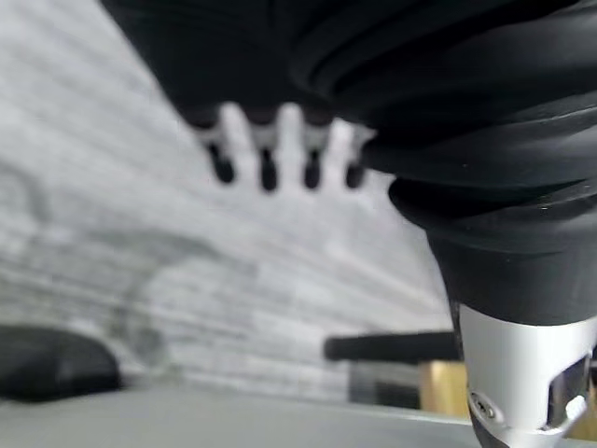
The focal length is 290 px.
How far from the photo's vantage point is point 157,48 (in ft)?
0.242

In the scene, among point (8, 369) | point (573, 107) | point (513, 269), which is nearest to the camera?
point (573, 107)

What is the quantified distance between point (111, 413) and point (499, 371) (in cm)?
18.1

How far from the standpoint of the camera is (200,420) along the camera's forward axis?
0.147 metres

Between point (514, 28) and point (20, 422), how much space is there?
0.214 meters

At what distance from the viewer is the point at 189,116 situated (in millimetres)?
104

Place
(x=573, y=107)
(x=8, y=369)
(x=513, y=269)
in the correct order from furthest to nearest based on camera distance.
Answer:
(x=8, y=369)
(x=513, y=269)
(x=573, y=107)

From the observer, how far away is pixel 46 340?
0.231m

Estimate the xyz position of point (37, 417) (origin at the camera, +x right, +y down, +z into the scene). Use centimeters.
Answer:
(-12.8, 8.5, 13.8)

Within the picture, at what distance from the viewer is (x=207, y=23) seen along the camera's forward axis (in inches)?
2.57

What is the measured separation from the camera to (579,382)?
0.089 meters

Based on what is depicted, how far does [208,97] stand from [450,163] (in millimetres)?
75

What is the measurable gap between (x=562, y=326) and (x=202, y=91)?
124 mm

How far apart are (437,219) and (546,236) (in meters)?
0.022

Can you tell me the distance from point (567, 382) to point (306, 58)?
11.9 cm

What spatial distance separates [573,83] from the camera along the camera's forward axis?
0.048 meters

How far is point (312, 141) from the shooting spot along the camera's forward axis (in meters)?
0.145

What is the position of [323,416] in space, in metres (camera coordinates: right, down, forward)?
(0.010, 0.094, 0.157)

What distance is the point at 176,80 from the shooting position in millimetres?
86

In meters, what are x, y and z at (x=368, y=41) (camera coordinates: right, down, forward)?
(0.012, -0.039, 0.057)

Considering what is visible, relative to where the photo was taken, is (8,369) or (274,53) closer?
(274,53)

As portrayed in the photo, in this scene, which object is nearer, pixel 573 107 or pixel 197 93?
pixel 573 107

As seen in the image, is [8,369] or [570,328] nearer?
[570,328]
